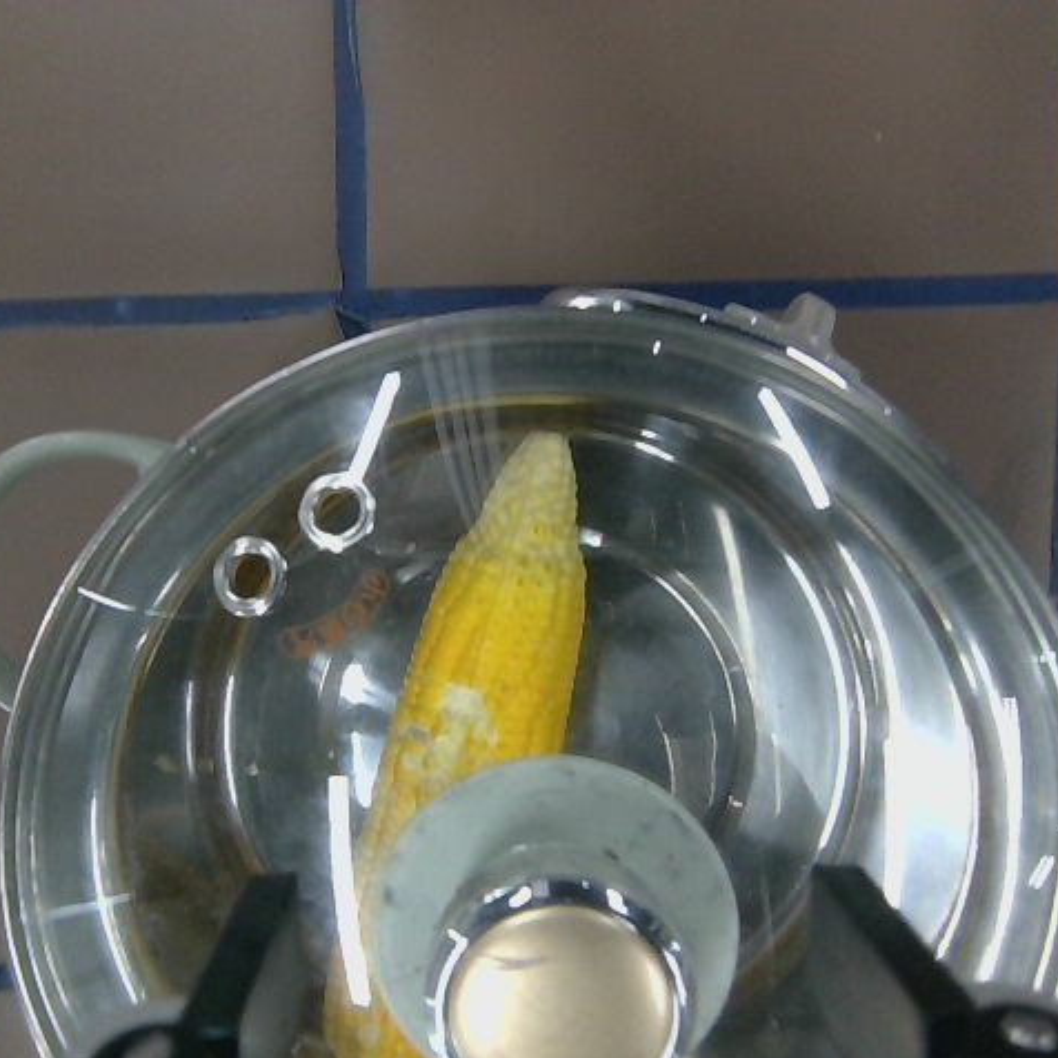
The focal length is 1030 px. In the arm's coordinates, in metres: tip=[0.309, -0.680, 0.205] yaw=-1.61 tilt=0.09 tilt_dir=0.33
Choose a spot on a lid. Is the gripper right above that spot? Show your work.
Lid: pixel (821, 654)
Going straight down, the gripper lands at: (547, 883)
Error right in the image ≈ 0.082 m
Error up in the image ≈ 0.017 m
Image right, in the arm's axes = (cos(yaw), sin(yaw)) = (cos(-1.61), sin(-1.61)) = (-0.039, -0.999)
Image up, in the arm's axes = (-sin(yaw), cos(yaw)) = (0.999, -0.039)
Move = error right · image right + error up · image up = 0.082 · (-0.039, -0.999) + 0.017 · (0.999, -0.039) = (0.014, -0.083) m
Goal = tip + move = (0.309, -0.680) + (0.014, -0.083) = (0.323, -0.763) m
Distance to move = √(0.014² + (-0.083)²) = 0.084 m
Lined up (within 0.02 m)? 0.084 ≥ 0.02, so no
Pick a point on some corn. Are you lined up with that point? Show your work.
Corn: pixel (485, 694)
Going straight down, the gripper lands at: (547, 883)
Error right in the image ≈ -0.013 m
Error up in the image ≈ 0.014 m
Image right, in the arm's axes = (cos(yaw), sin(yaw)) = (cos(-1.61), sin(-1.61)) = (-0.039, -0.999)
Image up, in the arm's axes = (-sin(yaw), cos(yaw)) = (0.999, -0.039)
Move = error right · image right + error up · image up = -0.013 · (-0.039, -0.999) + 0.014 · (0.999, -0.039) = (0.014, 0.012) m
Goal = tip + move = (0.309, -0.680) + (0.014, 0.012) = (0.323, -0.668) m
Distance to move = √(0.014² + 0.012²) = 0.018 m
Lined up (within 0.02 m)? 0.018 < 0.02, so yes
